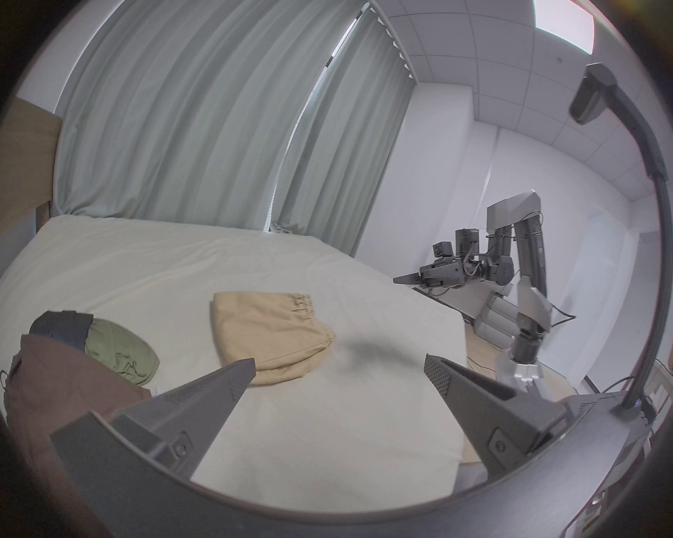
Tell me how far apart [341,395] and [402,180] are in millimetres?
2397

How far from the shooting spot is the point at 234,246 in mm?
818

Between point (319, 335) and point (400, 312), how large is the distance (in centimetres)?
47.8

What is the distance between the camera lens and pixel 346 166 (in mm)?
1697

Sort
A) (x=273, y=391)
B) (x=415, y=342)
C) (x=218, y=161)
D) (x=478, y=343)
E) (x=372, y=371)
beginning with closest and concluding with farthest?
1. (x=273, y=391)
2. (x=372, y=371)
3. (x=415, y=342)
4. (x=218, y=161)
5. (x=478, y=343)

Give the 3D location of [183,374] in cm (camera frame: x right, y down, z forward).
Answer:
(-24.6, 17.0, 21.2)

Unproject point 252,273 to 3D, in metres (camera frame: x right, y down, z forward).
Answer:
(-0.302, 0.014, 0.626)

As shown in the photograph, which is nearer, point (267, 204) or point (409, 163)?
point (267, 204)

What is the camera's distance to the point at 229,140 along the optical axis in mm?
848

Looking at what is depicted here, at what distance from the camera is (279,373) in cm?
28.1

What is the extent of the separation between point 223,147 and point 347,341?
3.995 feet

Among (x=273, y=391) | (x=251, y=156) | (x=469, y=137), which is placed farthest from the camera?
(x=469, y=137)

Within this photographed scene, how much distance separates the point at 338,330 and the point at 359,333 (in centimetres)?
6.7

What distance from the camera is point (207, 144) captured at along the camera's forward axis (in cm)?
77.0

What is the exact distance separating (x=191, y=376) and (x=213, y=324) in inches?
5.35

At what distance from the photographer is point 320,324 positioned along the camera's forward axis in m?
0.440

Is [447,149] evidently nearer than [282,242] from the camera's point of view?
No

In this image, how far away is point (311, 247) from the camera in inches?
53.39

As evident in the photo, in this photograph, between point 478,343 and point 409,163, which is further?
point 409,163

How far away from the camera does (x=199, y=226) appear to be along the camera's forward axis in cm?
91.2

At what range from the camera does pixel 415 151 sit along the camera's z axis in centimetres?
195.2

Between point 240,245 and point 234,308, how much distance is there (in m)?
0.599

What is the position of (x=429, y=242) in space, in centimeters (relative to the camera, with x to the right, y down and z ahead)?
(117.5, -33.4, 213.9)
